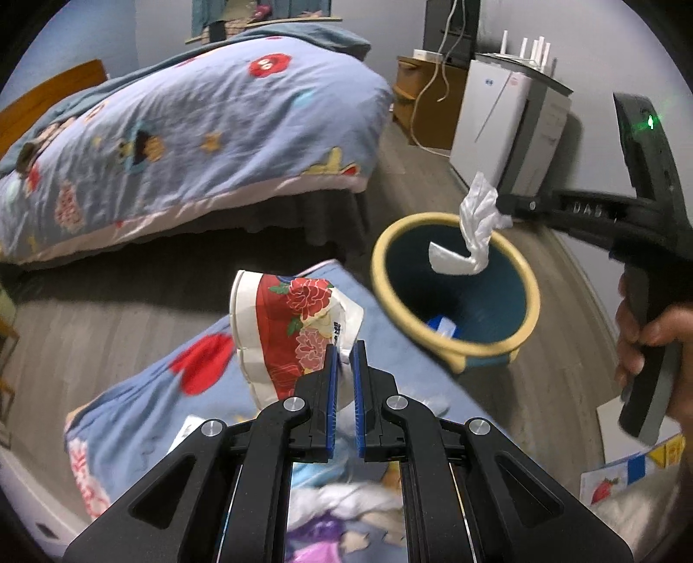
camera range to the crushed paper cup at column 286, row 329:
14 centimetres
range delta the surface at column 395, row 105 minus the surface at column 204, row 295:
79 centimetres
the blue quilt at column 208, row 390 camera distance:
26 centimetres
depth gap the surface at column 404, row 69 vs the surface at column 287, row 250:
40 centimetres
nearest pick (the surface at column 432, row 333, the surface at column 131, row 205):
the surface at column 432, row 333
estimated depth of the surface at column 352, row 457:
23 centimetres
real distance the surface at column 432, row 333 to the blue quilt at column 208, row 390:
26 centimetres
